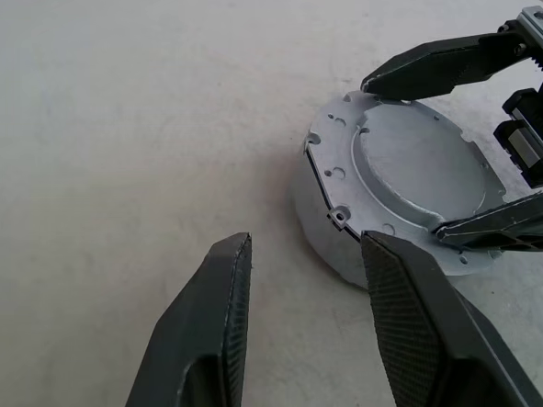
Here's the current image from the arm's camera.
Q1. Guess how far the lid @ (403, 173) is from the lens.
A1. About 6.0 in.

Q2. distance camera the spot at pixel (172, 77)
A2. It's 9.2 in away.

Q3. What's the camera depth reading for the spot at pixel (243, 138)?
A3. 8.4 in, roughly.

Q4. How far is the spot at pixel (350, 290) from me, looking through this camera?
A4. Roughly 6.4 in from the viewpoint.

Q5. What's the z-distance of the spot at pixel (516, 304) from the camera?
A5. It's 7.3 in away.

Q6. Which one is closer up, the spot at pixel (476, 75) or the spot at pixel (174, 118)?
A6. The nearer one is the spot at pixel (476, 75).

